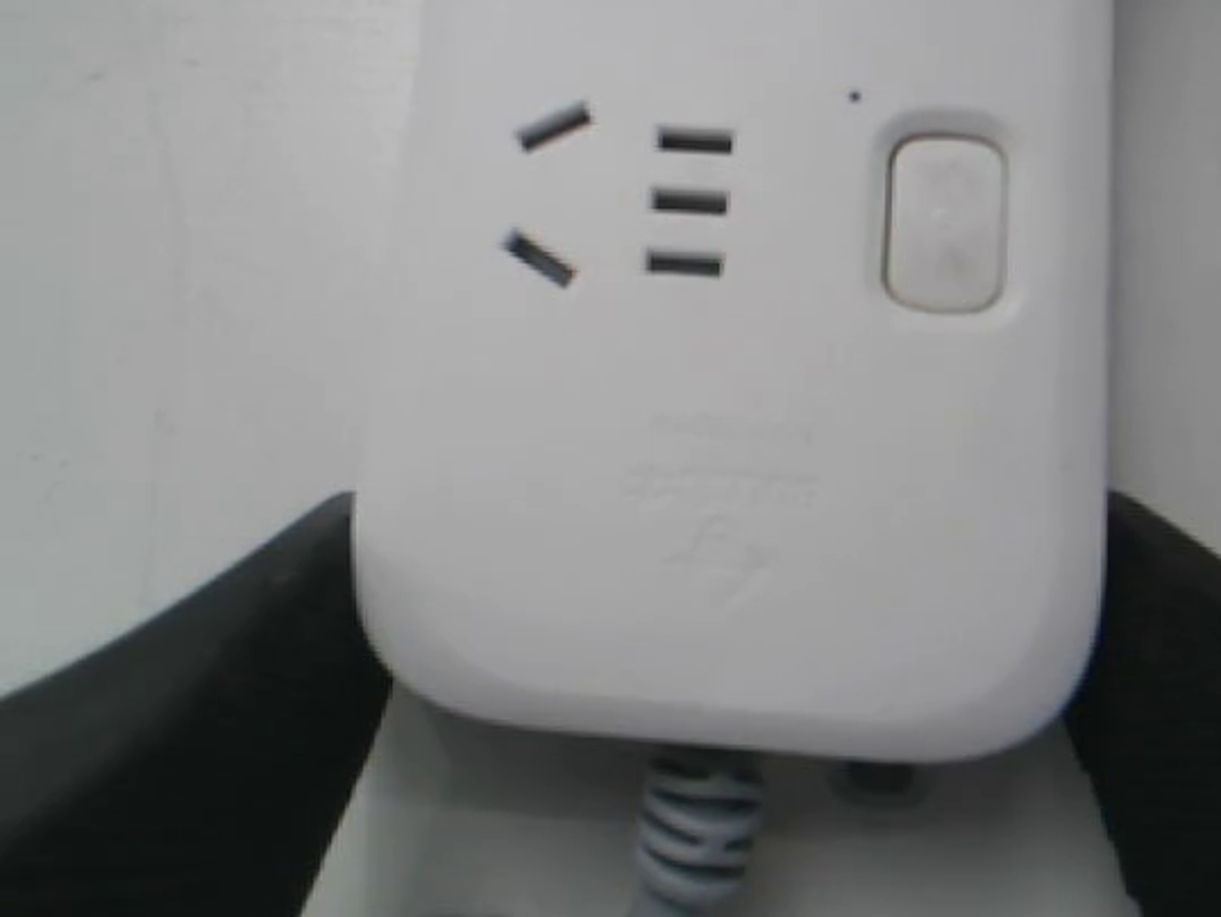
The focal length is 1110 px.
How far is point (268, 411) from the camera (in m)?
0.139
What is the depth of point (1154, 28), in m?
0.144
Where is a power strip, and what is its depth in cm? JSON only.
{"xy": [734, 468], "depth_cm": 10.2}
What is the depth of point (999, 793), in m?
0.127
